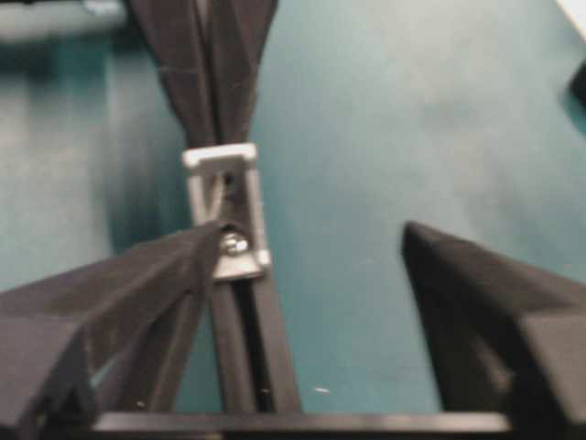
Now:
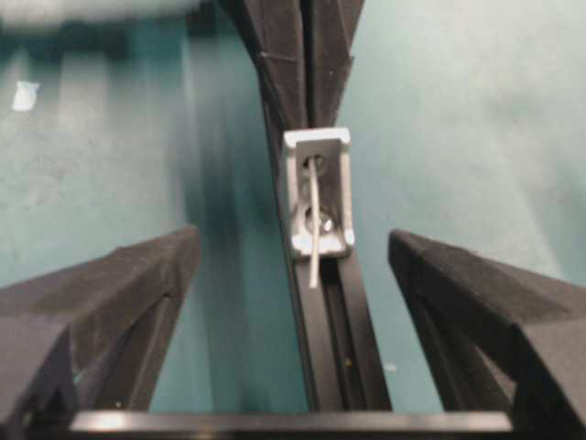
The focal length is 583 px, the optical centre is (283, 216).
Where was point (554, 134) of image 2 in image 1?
[489, 136]
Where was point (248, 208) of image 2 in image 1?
[174, 228]
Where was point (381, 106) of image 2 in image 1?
[313, 116]
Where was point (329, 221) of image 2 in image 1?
[242, 241]
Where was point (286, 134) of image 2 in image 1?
[188, 151]
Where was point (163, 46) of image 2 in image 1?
[87, 63]
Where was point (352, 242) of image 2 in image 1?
[266, 263]
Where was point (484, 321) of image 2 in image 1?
on the gripper
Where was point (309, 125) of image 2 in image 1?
[217, 140]
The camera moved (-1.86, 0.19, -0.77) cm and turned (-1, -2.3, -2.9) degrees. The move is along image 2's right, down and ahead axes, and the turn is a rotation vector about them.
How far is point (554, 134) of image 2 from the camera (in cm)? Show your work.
Same point in image 1: (489, 136)
Lens distortion: small
Corrected for the turn = (489, 136) rotated by (1, 2.3, 2.9) degrees = (520, 136)
Parallax in x = 520 - 554 = -34 px
Pixels from centre = 520 - 283 = 237 px
Depth = (focal length · move right - pixels from centre · move ahead) / parallax = (583 · (-1.86) - 237 · (-0.77)) / (-34) = (-1084.38 - (-182.49)) / (-34) = -901.89 / (-34) = 26.5 cm
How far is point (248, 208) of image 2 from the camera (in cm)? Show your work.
Same point in image 1: (174, 228)
Lens distortion: small
Corrected for the turn = (174, 228) rotated by (1, 2.3, 2.9) degrees = (198, 213)
Parallax in x = 198 - 248 = -50 px
Pixels from centre = 198 - 283 = -85 px
Depth = (focal length · move right - pixels from centre · move ahead) / parallax = (583 · (-1.86) - (-85) · (-0.77)) / (-50) = (-1084.38 - 65.45) / (-50) = -1149.83 / (-50) = 23.0 cm
